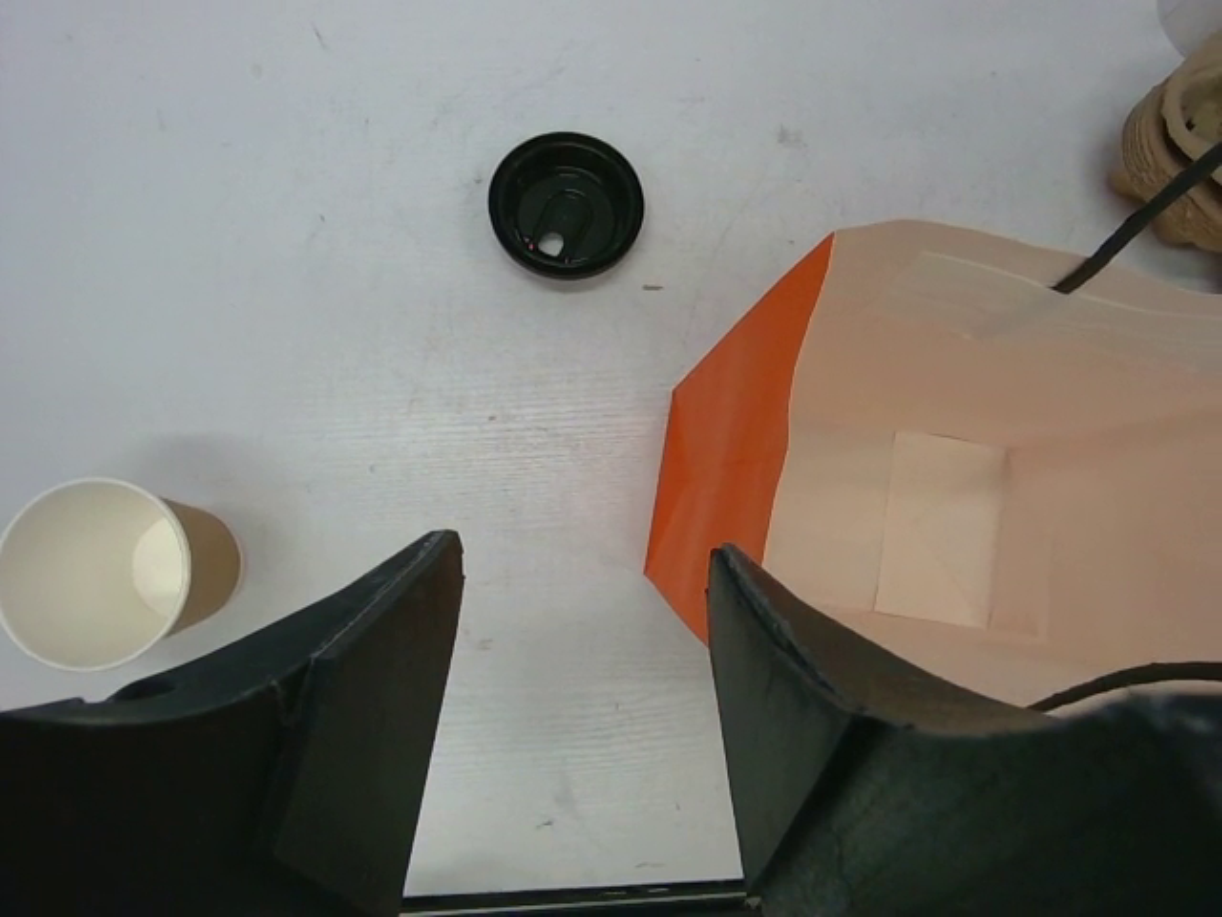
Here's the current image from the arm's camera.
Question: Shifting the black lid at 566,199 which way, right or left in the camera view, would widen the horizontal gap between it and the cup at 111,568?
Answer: Right

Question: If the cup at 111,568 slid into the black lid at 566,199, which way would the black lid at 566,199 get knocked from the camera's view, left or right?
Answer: Right

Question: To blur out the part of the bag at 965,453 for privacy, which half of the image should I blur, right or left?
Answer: Right

